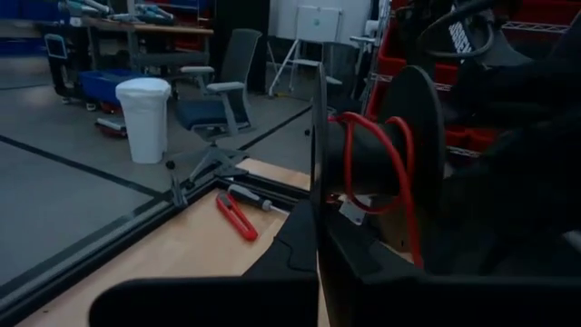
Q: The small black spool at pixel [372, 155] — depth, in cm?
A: Its depth is about 11.2 centimeters.
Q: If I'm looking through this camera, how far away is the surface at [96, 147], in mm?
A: That's 2585 millimeters.
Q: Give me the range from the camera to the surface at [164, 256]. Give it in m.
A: Maybe 0.462 meters.
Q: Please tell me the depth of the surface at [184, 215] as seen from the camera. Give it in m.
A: Maybe 0.562 meters.
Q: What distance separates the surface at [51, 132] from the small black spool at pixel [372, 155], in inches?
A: Looks like 140.3 inches.
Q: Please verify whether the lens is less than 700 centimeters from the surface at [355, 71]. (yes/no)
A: yes
